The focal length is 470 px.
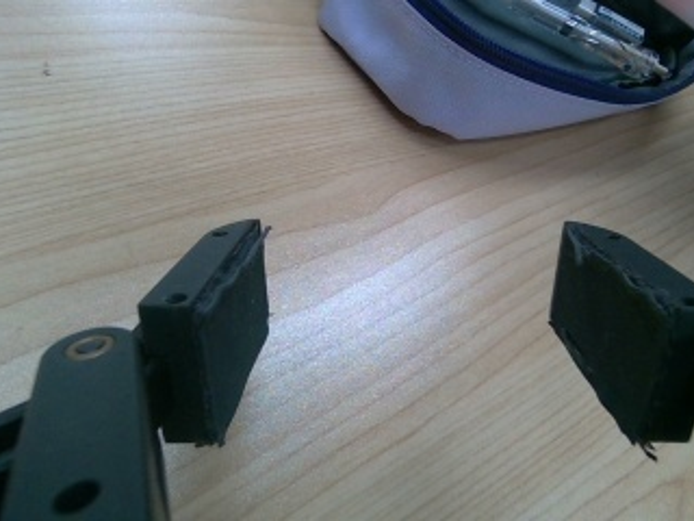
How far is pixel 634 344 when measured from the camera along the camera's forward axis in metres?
0.076

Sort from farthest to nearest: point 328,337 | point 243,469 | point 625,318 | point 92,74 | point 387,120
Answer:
point 387,120, point 92,74, point 328,337, point 243,469, point 625,318

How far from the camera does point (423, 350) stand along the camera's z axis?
14.0cm

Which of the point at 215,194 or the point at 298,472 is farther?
the point at 215,194

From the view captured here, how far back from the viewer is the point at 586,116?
196 mm

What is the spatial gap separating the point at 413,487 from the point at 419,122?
0.134m

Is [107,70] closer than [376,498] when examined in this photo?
No

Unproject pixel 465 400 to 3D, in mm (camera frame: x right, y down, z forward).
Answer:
(35, 41, 135)

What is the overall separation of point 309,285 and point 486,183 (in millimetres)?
89

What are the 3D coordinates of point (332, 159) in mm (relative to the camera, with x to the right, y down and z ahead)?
(-5, -36, 171)

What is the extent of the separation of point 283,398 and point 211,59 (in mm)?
131

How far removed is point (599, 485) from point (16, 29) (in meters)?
0.235

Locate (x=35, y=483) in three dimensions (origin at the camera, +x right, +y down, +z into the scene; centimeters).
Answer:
(-3.1, 2.3, 5.0)

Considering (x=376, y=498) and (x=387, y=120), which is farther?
(x=387, y=120)

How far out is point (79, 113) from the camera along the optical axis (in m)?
0.154

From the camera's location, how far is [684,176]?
0.230 metres

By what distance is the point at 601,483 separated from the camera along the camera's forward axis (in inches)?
5.16

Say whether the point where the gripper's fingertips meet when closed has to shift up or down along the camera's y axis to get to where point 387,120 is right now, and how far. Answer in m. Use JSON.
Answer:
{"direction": "up", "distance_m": 0.052}

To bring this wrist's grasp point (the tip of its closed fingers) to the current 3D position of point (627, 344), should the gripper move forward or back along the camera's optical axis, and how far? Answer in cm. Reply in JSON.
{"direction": "back", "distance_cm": 2.9}

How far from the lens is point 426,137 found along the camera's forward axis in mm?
191

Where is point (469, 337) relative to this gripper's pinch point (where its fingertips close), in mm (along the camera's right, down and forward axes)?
(26, 29, 39)

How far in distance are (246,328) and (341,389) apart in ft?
0.151

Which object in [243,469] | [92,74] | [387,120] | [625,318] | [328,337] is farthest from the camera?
[387,120]

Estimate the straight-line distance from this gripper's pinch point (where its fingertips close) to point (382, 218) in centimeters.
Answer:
5.7

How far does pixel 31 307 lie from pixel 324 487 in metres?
0.083

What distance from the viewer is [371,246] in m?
0.155

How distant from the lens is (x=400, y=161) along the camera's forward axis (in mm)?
180
